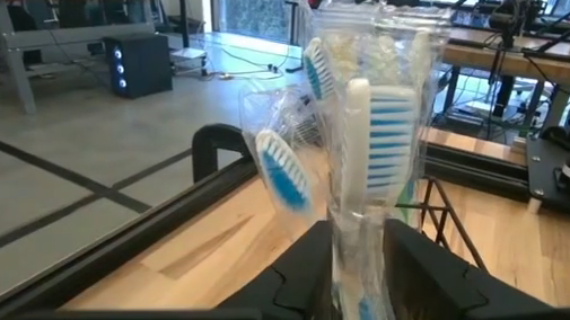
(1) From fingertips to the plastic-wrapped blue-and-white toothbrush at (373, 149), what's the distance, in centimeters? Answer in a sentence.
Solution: The gap from the gripper tips to the plastic-wrapped blue-and-white toothbrush at (373, 149) is around 2.7 cm.
